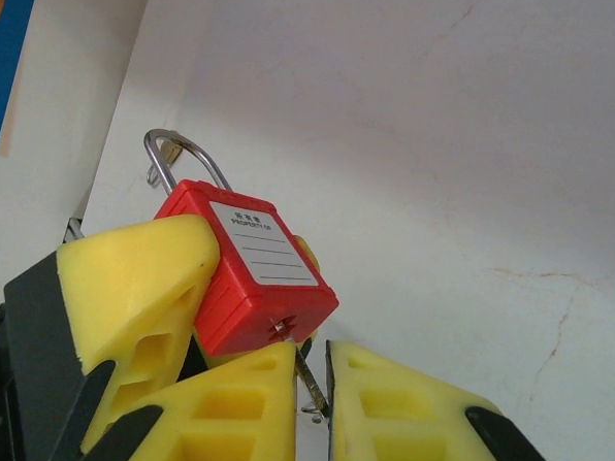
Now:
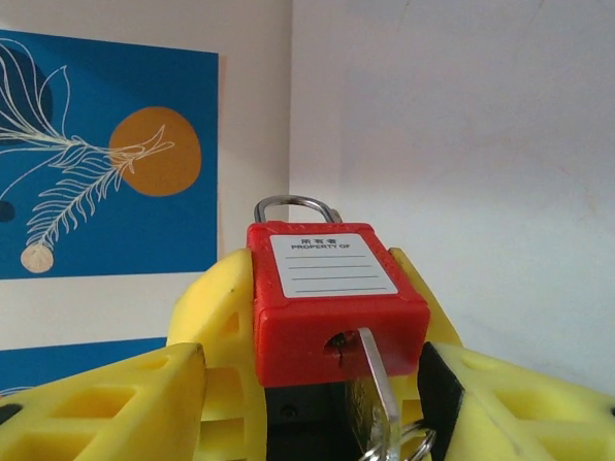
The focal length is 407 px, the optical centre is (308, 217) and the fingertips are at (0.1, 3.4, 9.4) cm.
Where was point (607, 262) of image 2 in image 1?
[444, 266]
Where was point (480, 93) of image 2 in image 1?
[380, 73]
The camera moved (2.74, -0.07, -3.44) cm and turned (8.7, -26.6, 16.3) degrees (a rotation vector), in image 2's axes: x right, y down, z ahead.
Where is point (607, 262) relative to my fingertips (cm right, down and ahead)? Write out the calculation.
Match in image 1: (444, 266)
Lens distortion: small
Corrected for the turn = (444, 266) rotated by (-8.7, 26.6, -16.3) degrees = (747, 269)
Shift in x = 747 - 607 = 140 px
Pixels from centre = 747 - 308 = 439 px
Depth = (focal length * move right - pixels from centre * move ahead) / shift = (407 * 2.74 - 439 * (-3.44)) / 140 = (1115.18 - (-1510.16)) / 140 = 2625.34 / 140 = 18.8 cm
Right of the camera ~ 14.0 cm
Down from the camera ~ 2.1 cm
From the fingertips = (right, down, depth) - fingertips = (14.0, 2.1, 18.8) - (0.1, 3.4, 9.4) = (13.9, -1.3, 9.4) cm
Would closing now pinch that exact spot? no
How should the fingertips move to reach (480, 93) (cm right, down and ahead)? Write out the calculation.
Match in image 1: (380, 73)
Lens distortion: small
Corrected for the turn = (380, 73) rotated by (-8.7, 26.6, -16.3) degrees = (552, 74)
Shift in x = 552 - 480 = 72 px
Pixels from centre = 552 - 308 = 244 px
Depth = (focal length * move right - pixels from centre * move ahead) / shift = (407 * 2.74 - 244 * (-3.44)) / 72 = (1115.18 - (-839.36)) / 72 = 1954.54 / 72 = 27.1 cm
Right of the camera ~ 11.6 cm
Down from the camera ~ -8.4 cm
From the fingertips = (right, down, depth) - fingertips = (11.6, -8.4, 27.1) - (0.1, 3.4, 9.4) = (11.5, -11.8, 17.7) cm
Would closing now pinch that exact spot? no
